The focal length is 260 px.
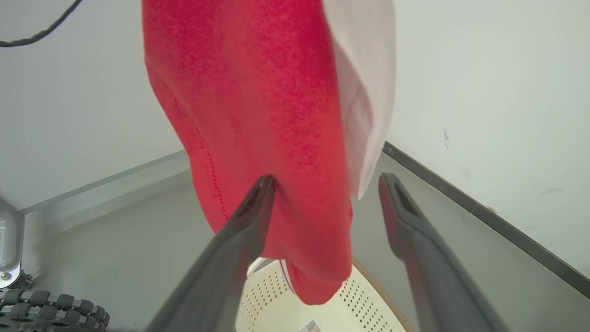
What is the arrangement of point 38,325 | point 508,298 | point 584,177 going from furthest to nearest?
1. point 508,298
2. point 584,177
3. point 38,325

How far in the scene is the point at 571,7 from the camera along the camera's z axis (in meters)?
0.41

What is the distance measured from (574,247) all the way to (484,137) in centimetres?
30.1

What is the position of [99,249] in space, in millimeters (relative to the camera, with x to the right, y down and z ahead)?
(-494, 210, 686)

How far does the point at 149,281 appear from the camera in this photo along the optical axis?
615mm

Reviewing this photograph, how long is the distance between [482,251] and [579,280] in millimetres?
195

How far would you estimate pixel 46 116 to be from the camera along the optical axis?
0.62 metres

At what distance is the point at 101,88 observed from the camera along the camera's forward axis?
666 millimetres

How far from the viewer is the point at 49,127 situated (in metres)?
0.64

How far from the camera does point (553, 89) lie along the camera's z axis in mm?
469

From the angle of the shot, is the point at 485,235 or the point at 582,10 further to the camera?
the point at 485,235

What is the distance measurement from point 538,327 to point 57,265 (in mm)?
1102

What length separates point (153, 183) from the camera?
0.88 meters

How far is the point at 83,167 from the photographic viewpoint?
74.7 centimetres

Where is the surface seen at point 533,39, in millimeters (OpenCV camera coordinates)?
(466, -248, 476)

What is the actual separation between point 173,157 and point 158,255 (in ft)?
1.07

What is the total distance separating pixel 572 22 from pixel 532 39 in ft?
0.21

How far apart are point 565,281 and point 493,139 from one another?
1.193 feet

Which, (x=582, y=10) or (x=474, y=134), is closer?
(x=582, y=10)

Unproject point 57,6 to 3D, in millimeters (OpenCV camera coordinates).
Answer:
(-467, -314, 532)

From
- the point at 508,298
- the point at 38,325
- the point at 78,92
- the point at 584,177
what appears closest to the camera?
the point at 38,325

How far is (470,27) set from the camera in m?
0.58

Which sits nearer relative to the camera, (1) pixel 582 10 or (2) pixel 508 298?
(1) pixel 582 10
